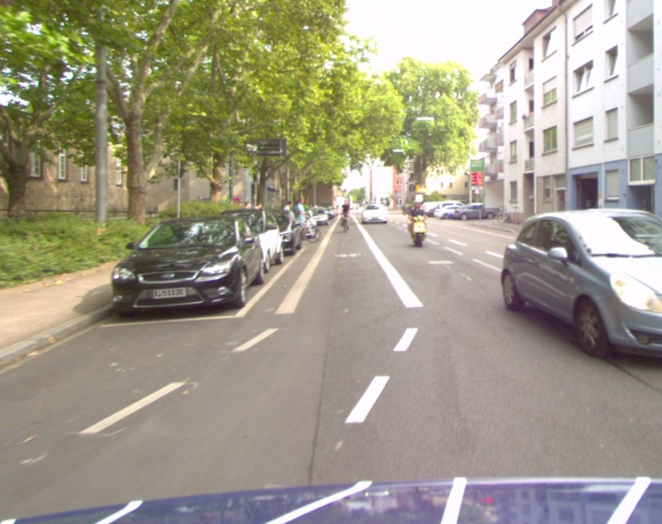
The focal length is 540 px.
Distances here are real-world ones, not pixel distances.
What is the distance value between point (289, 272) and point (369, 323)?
6792mm

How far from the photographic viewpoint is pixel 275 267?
15.3 m

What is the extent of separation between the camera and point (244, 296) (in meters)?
9.24

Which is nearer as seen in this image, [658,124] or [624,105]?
[658,124]

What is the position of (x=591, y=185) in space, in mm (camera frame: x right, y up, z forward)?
(14100, 4018, 26509)

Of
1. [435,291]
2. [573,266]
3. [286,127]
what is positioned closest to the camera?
[573,266]

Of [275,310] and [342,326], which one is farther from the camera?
[275,310]

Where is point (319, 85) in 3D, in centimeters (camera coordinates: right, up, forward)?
(-30, 883, 2730)

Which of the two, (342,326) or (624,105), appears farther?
(624,105)

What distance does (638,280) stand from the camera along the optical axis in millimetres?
5051

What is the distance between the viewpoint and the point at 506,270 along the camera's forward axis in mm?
7384

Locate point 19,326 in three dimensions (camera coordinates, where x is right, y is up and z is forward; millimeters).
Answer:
(-4051, -823, 8865)

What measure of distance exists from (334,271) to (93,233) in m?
5.86

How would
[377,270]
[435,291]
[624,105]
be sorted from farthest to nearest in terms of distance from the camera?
[624,105], [377,270], [435,291]

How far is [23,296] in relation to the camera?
11.1 metres

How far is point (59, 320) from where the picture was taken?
9.20 meters

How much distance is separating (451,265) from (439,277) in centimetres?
214

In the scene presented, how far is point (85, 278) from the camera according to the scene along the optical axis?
1340 cm

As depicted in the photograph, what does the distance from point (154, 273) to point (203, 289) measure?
0.85 metres

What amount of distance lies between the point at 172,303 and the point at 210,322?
0.80m

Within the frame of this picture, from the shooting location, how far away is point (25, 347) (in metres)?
7.72

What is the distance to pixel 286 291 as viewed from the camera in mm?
11425

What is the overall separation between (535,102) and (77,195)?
3668cm
